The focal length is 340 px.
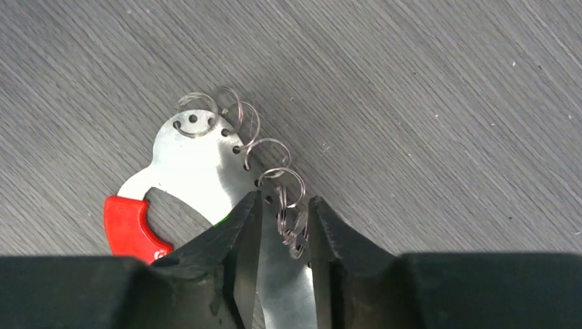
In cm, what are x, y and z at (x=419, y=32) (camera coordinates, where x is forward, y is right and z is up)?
(17.8, 6.9, 7.1)

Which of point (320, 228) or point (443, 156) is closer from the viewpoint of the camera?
point (320, 228)

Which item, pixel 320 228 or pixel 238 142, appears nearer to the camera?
pixel 320 228

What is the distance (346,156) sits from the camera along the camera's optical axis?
17.7 centimetres

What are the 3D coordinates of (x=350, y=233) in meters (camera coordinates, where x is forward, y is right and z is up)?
(0.098, 0.018, -0.020)

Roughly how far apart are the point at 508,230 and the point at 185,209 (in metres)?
0.18

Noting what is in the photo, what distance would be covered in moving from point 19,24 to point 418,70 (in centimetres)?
20.3

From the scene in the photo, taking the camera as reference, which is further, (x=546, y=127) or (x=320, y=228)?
(x=546, y=127)

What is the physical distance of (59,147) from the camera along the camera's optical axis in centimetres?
16.5

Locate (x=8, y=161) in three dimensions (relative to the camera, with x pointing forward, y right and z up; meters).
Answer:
(0.163, -0.140, 0.002)

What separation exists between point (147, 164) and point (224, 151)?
40mm

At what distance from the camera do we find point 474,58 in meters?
0.18

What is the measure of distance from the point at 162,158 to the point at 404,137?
127mm

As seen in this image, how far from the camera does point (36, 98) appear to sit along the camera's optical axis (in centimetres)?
16.4

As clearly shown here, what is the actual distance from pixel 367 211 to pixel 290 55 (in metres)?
0.09

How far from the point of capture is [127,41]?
166 millimetres

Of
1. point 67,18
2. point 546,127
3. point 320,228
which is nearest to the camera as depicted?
point 320,228

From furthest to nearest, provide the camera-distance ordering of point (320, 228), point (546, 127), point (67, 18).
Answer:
point (546, 127), point (67, 18), point (320, 228)

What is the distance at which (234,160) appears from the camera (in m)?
0.17

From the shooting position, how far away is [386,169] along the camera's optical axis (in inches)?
7.04

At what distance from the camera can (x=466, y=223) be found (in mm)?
183

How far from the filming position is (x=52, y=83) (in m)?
0.16

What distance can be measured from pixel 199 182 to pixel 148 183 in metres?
0.03
